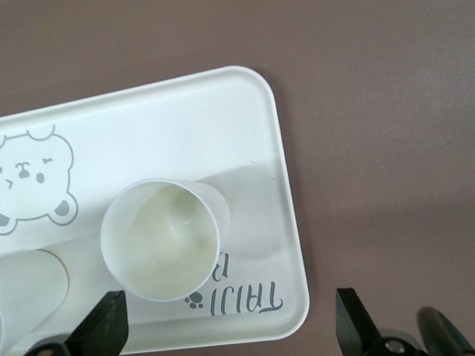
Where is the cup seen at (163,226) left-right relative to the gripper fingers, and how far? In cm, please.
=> Left: 6.4 centimeters
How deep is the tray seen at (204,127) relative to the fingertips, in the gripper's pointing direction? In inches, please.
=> Approx. 5.4 inches
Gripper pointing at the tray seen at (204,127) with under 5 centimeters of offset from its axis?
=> No
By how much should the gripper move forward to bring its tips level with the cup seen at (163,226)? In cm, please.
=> Approx. 13.3 centimeters
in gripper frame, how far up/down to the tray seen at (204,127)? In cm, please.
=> Up: 7.6 centimeters
